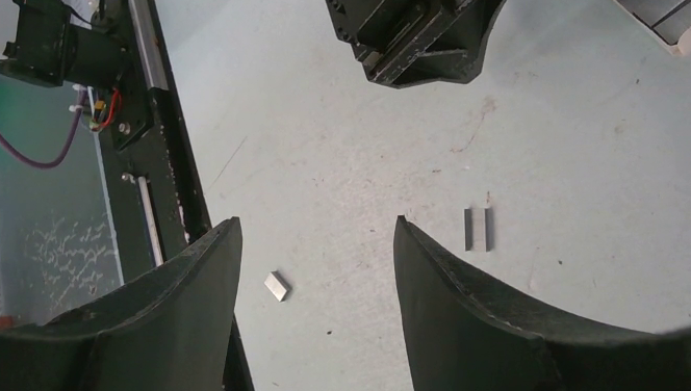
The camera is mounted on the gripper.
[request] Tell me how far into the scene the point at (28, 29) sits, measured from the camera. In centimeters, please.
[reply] 39.5 centimeters
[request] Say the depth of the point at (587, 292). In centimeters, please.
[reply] 24.9 centimeters
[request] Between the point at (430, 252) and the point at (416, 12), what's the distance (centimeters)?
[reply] 11.7 centimeters
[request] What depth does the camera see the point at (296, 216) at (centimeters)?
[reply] 36.2 centimeters
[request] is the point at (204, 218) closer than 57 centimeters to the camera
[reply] yes
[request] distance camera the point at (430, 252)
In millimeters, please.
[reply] 113 millimeters
